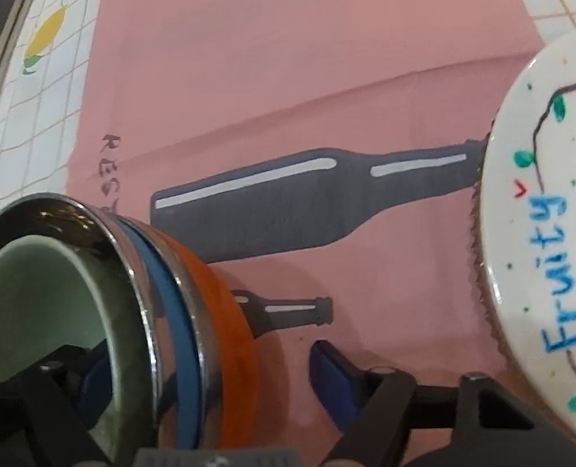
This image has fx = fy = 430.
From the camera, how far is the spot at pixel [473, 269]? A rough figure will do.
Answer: 150 mm
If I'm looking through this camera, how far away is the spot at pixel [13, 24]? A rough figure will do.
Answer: 399 mm
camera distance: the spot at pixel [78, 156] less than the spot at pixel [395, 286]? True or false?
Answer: false
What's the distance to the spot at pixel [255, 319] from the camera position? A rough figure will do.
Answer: 187 mm
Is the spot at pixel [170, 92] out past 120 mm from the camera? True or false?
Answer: true
